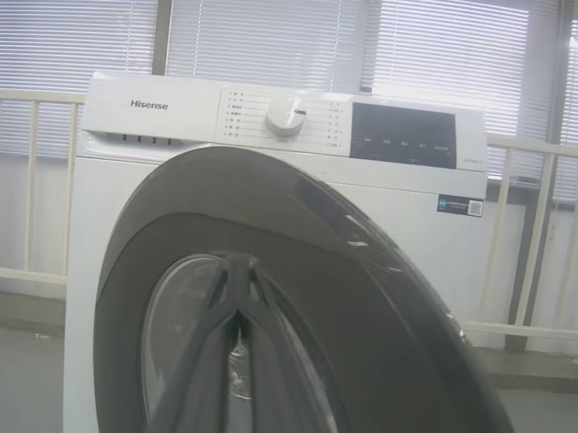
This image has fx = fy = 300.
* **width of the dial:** 2.2 inches
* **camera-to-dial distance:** 16.3 inches
